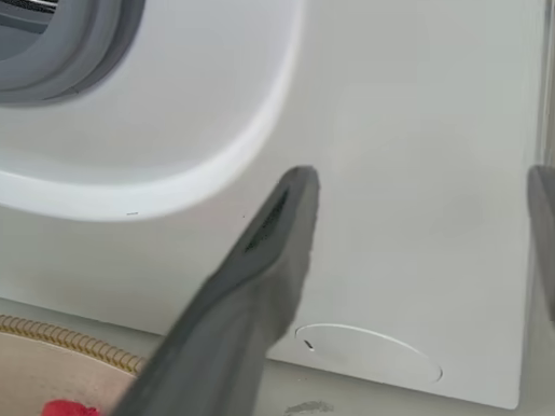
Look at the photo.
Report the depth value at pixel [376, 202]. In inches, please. about 9.7 inches
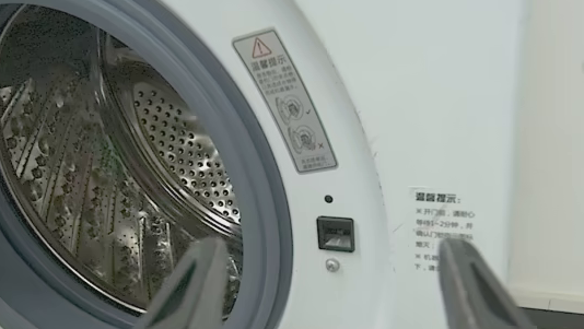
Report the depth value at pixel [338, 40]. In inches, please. about 10.3 inches
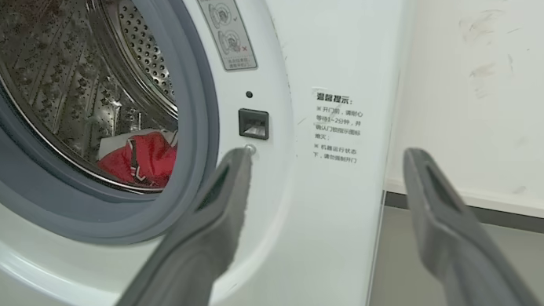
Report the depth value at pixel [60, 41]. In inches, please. about 26.8 inches
